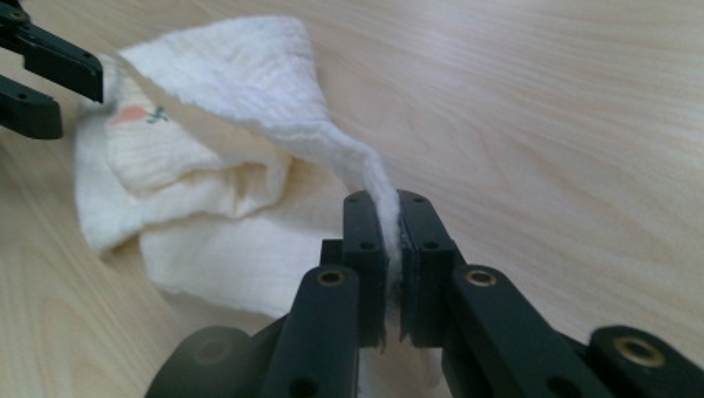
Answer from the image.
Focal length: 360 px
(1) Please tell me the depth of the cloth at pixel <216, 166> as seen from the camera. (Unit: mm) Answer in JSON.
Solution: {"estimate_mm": 164}
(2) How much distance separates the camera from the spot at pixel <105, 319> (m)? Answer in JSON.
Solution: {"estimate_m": 0.151}
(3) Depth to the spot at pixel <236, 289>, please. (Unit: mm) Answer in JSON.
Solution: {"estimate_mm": 131}
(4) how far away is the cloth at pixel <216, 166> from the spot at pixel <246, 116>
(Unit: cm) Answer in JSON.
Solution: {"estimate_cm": 2.8}
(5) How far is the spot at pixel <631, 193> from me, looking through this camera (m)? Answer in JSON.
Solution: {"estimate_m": 0.133}
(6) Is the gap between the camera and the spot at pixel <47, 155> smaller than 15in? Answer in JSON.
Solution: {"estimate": true}
